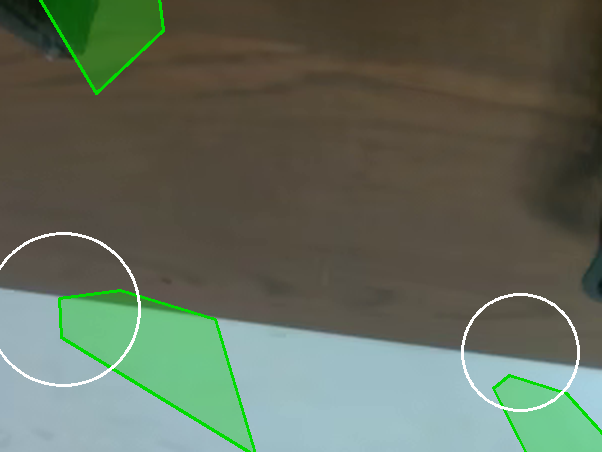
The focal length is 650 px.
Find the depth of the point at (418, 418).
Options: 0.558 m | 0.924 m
0.558 m

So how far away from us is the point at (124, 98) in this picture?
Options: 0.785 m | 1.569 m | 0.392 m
0.392 m

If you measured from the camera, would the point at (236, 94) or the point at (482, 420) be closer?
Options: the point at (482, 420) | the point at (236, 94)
the point at (236, 94)

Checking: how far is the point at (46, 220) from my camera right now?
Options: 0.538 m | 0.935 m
0.538 m

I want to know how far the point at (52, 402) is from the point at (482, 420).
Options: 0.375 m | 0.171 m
0.375 m

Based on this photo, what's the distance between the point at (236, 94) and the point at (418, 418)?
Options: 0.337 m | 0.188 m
0.337 m

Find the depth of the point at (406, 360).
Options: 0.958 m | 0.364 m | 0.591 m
0.591 m

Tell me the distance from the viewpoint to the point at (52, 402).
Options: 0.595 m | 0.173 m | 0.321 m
0.595 m

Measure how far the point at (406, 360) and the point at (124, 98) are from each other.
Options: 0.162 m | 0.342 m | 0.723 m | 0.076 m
0.342 m

